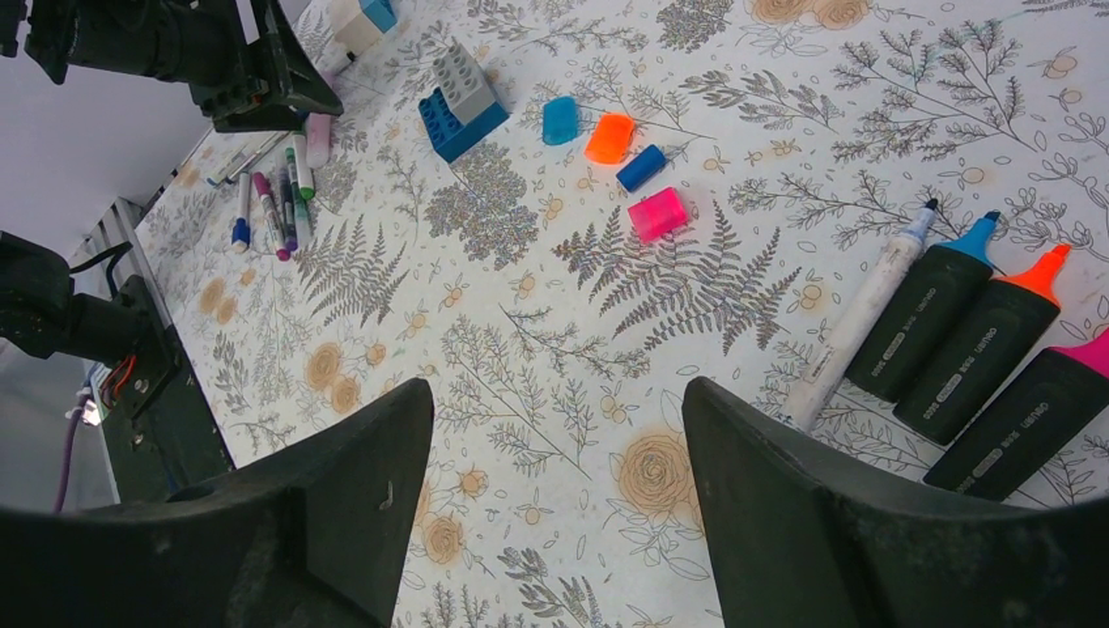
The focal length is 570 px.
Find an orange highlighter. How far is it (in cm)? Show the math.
Pixel: (1006, 321)
Edges: (915, 430), (1067, 245)
Span in the image = √((1067 − 915)² + (430 − 245)²) = 239 px
Physical span ≈ 10.1 cm
Distance = focal length × physical span / span in the image = 570 × 10.1 / 239 = 24.1 cm
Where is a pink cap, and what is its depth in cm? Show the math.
Pixel: (657, 215)
Edges: (635, 227), (680, 203)
Span in the image = √((680 − 635)² + (227 − 203)²) = 51 px
Physical span ≈ 3.0 cm
Distance = focal length × physical span / span in the image = 570 × 3.0 / 51 = 33.5 cm
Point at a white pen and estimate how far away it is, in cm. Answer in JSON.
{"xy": [810, 391], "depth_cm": 26.3}
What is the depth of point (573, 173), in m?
0.40
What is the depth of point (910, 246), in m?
0.27
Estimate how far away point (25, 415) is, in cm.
68.3
